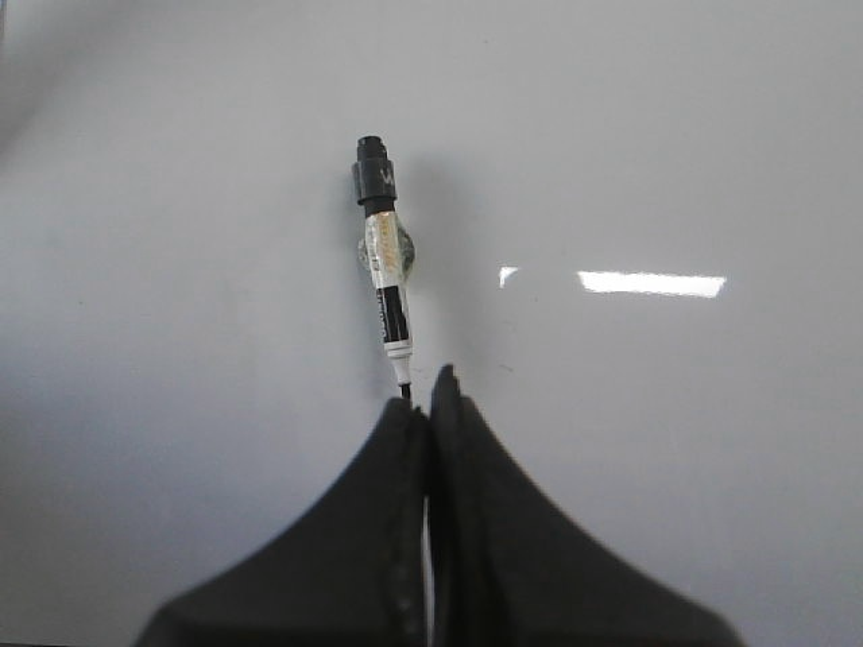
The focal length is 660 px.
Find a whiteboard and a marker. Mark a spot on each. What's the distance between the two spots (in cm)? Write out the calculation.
Whiteboard: pixel (701, 150), depth ≈ 36.4 cm
Marker: pixel (384, 248), depth ≈ 33.7 cm
Offset in the image plane ≈ 18.0 cm
Depth offset = 36.4 - 33.7 = 2.7 cm
Straight-line distance = √(offset in the image plane² + depth offset²) = √(18.0² + 2.7²) = 18.2 cm
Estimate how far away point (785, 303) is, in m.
0.355
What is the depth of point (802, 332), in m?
0.353
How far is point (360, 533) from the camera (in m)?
0.075
